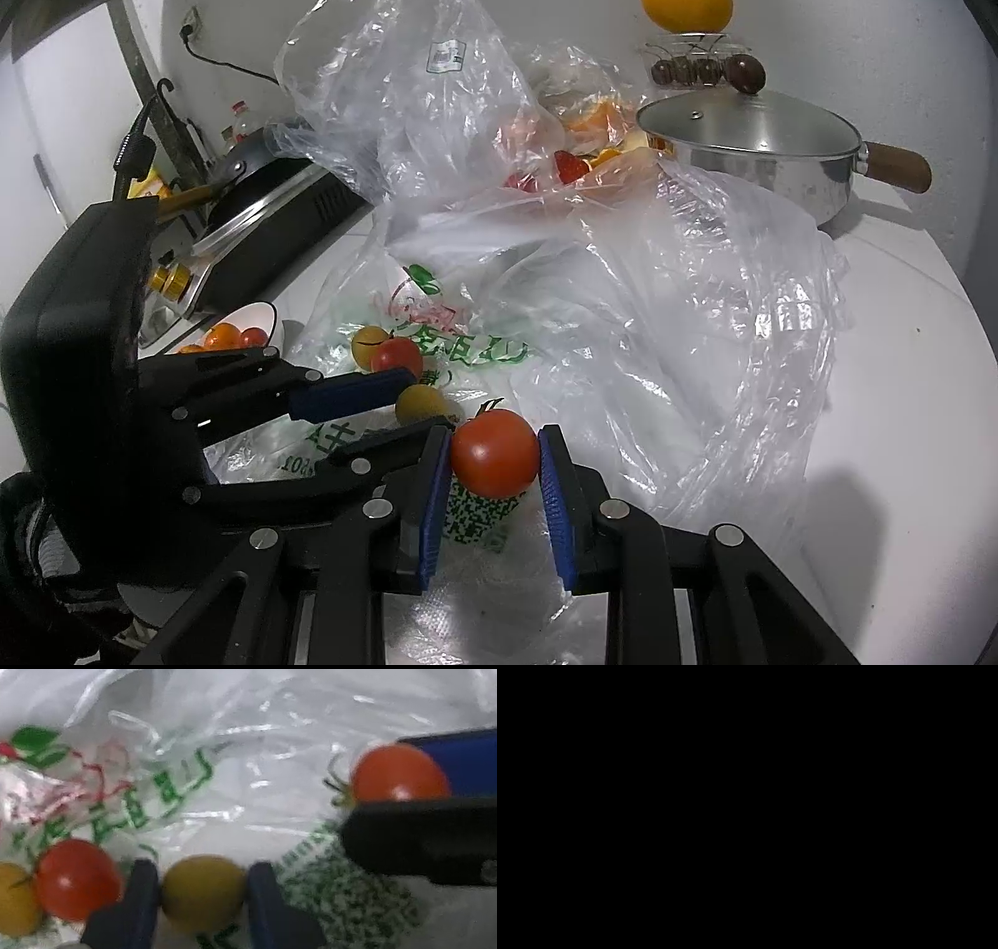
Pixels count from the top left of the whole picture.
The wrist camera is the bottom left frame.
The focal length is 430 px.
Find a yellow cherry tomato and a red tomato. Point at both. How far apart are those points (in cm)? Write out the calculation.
Yellow cherry tomato: pixel (202, 892), depth: about 11.3 cm
Red tomato: pixel (398, 773), depth: about 9.8 cm
Difference across the image: about 5.8 cm
Depth difference = 11.3 - 9.8 = 1.5 cm
Total distance = sqrt(difference across the image^2 + depth difference^2) = sqrt(5.8^2 + 1.5^2) = 6.0 cm
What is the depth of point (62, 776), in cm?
14.8
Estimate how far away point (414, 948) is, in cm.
11.0
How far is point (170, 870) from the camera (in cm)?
12.1
